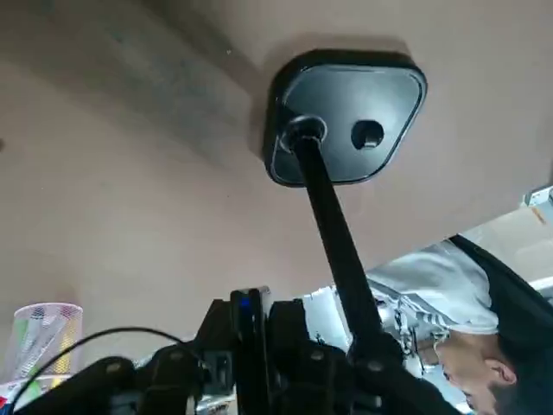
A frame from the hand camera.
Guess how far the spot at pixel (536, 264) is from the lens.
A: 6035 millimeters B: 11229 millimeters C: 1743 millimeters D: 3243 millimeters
C: 1743 millimeters
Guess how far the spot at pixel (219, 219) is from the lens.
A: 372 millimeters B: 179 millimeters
A: 372 millimeters
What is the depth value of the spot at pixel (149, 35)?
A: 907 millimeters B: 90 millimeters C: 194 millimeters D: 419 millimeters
C: 194 millimeters
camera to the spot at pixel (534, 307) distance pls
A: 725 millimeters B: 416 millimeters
A: 725 millimeters
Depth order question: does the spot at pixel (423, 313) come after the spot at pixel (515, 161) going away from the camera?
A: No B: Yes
B: Yes
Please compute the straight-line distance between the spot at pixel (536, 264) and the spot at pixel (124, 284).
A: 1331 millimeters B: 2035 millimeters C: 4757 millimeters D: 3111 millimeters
B: 2035 millimeters
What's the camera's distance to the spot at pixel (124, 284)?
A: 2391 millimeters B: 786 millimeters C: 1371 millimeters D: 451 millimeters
D: 451 millimeters
